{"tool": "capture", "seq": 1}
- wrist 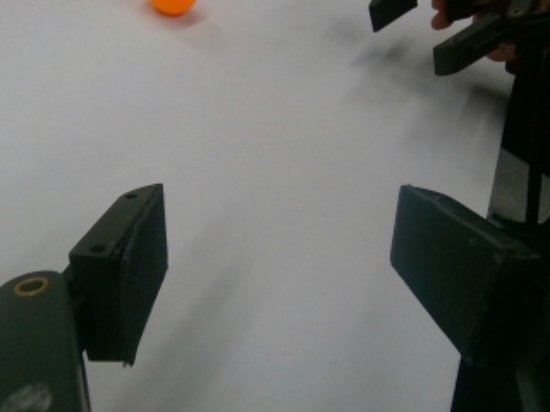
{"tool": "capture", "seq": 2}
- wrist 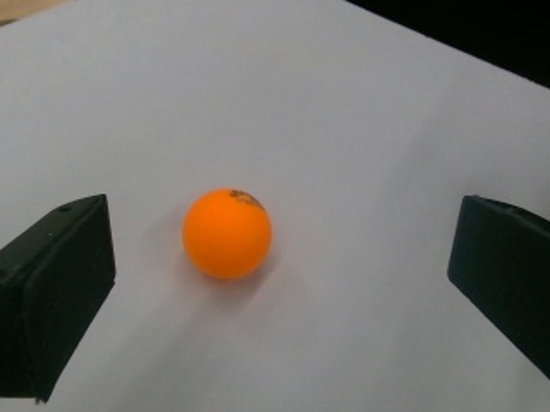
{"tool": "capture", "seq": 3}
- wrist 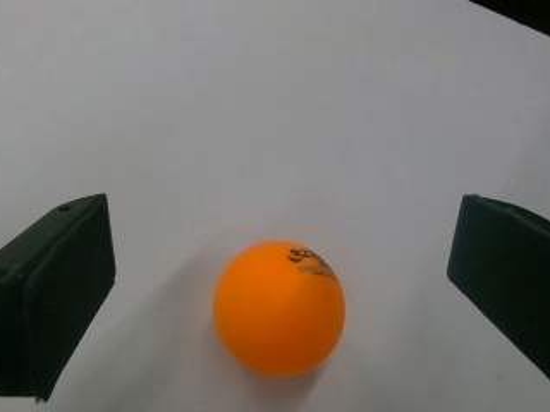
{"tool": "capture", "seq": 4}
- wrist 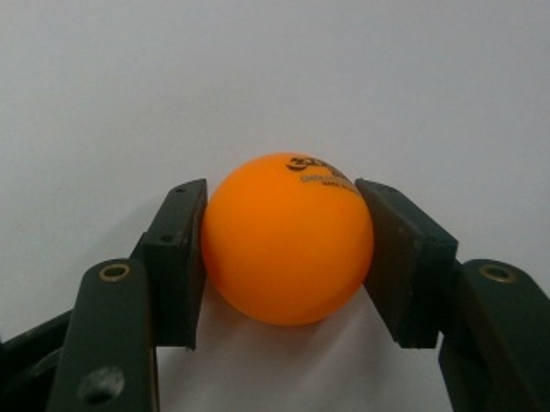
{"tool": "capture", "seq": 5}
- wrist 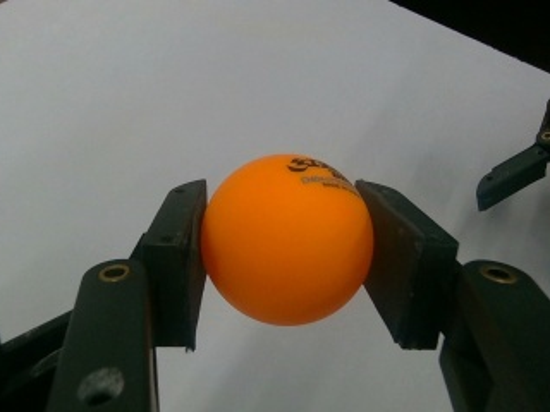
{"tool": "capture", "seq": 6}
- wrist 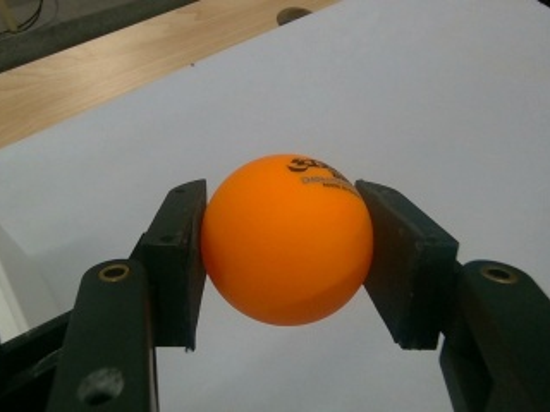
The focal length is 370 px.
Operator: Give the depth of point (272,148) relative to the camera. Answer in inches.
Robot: Estimated at 11.8 inches.
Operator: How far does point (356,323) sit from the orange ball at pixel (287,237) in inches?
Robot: 7.1 inches or so.
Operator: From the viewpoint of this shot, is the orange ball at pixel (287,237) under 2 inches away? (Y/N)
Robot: N
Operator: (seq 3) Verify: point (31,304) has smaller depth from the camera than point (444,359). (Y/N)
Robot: Y
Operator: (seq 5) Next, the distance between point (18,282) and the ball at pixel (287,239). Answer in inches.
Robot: roughly 6.4 inches
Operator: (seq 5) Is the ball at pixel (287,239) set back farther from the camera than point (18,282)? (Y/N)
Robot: N
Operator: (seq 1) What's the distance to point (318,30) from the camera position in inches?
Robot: I'd say 13.0 inches.
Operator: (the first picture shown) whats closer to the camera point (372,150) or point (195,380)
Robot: Point (195,380), I think.
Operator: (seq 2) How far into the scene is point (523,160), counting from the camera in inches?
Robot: It's about 11.1 inches away.
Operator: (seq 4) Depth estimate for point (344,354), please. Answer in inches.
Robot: 4.0 inches or so.
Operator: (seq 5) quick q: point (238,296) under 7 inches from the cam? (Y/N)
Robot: Y
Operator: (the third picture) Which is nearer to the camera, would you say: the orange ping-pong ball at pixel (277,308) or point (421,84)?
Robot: The nearer one is the orange ping-pong ball at pixel (277,308).
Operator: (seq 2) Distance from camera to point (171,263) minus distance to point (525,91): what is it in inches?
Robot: Depth difference is -6.4 inches.
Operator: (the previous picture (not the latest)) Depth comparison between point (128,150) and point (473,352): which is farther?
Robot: Point (128,150), by depth.
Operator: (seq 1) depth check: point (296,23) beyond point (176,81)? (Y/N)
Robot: Y
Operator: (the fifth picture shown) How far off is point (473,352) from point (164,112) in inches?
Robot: 9.0 inches
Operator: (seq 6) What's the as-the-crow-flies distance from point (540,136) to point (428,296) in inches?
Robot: About 13.7 inches, straight-line.
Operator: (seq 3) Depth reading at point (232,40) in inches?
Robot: It's roughly 8.8 inches from the lens.
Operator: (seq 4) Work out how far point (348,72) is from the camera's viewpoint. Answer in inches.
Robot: Roughly 6.1 inches from the viewpoint.
